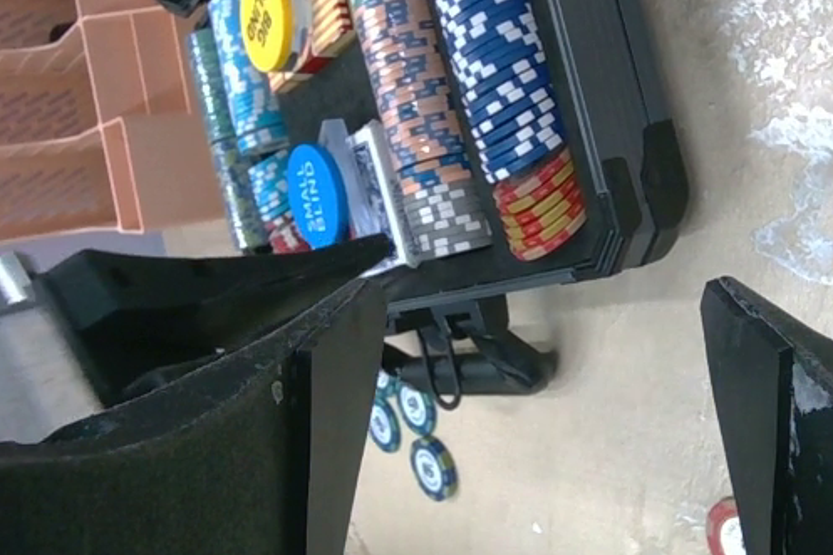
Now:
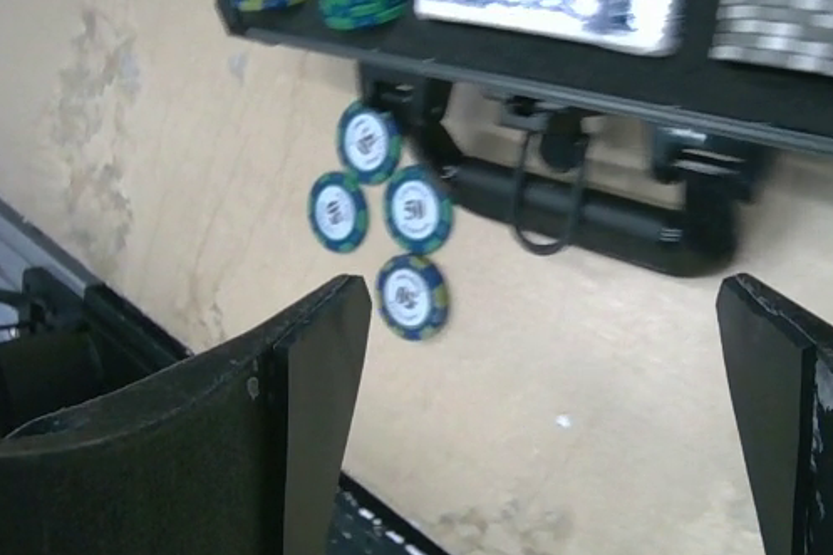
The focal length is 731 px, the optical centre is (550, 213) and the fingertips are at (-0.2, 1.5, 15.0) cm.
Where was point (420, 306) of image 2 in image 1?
[436, 472]
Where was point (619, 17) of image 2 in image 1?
[388, 254]
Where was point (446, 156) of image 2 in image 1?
[392, 362]
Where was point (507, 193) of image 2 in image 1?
[424, 374]
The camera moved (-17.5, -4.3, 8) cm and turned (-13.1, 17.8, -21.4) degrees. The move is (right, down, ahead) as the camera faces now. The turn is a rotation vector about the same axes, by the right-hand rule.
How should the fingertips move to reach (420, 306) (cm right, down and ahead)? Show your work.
Match in image 1: (436, 472)
Lens distortion: small
Corrected for the turn = (436, 472) rotated by (13.1, -17.8, 21.4) degrees = (134, 210)
Parallax in x = 134 - 420 = -286 px
Pixels from centre = 134 - 550 = -416 px
Depth = (focal length * move right - pixels from centre * move ahead) / parallax = (731 * (-17.5) - (-416) * 8) / (-286) = (-12792.5 - (-3328)) / (-286) = -9464.5 / (-286) = 33.1 cm
Right of the camera = (x - centre x) * depth / focal length = (420 - 550) * 33.1 / 731 = -5.9 cm
Down from the camera = (y - centre y) * depth / focal length = (306 - 213) * 33.1 / 731 = 4.2 cm
From the fingertips = (right, down, depth) - fingertips = (-5.9, 4.2, 33.1) - (-0.2, 1.5, 15.0) = (-5.7, 2.7, 18.1) cm
Between the fingers? no
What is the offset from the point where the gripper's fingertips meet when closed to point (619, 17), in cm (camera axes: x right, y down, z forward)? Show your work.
Match in image 1: (388, 254)
Lens distortion: small
Corrected for the turn = (388, 254) rotated by (13.1, -17.8, 21.4) degrees = (149, -37)
Parallax in x = 149 - 619 = -470 px
Pixels from centre = 149 - 550 = -401 px
Depth = (focal length * move right - pixels from centre * move ahead) / parallax = (731 * (-17.5) - (-401) * 8) / (-470) = (-12792.5 - (-3208)) / (-470) = -9584.5 / (-470) = 20.4 cm
Right of the camera = (x - centre x) * depth / focal length = (619 - 550) * 20.4 / 731 = 1.9 cm
Down from the camera = (y - centre y) * depth / focal length = (17 - 213) * 20.4 / 731 = -5.5 cm
From the fingertips = (right, down, depth) - fingertips = (1.9, -5.5, 20.4) - (-0.2, 1.5, 15.0) = (2.1, -7.0, 5.4) cm
Between the fingers? no
